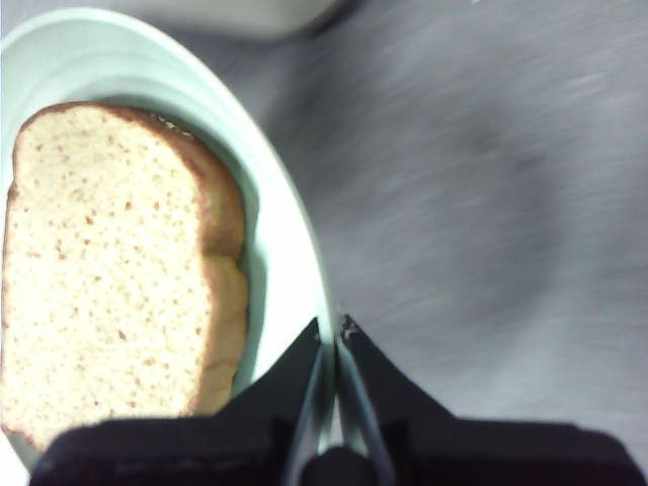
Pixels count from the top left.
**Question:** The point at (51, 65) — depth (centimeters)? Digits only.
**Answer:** 16.4

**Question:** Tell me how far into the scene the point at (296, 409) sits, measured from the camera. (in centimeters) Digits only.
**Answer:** 8.2

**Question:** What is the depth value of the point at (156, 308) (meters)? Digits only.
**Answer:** 0.158

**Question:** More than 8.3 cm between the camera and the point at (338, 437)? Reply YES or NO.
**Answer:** YES.

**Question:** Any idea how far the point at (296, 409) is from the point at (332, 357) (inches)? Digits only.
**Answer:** 1.3

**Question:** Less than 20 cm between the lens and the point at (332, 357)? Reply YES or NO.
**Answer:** YES.

